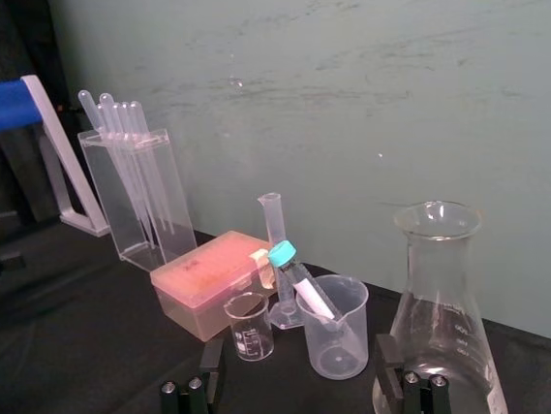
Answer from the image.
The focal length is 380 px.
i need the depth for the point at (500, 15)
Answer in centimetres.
45.6 cm
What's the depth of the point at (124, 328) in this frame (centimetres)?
41.0 cm
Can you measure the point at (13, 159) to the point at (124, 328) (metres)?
0.687 m
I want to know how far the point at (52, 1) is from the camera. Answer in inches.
49.7 in
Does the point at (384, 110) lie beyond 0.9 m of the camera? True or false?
false
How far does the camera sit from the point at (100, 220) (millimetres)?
668 mm
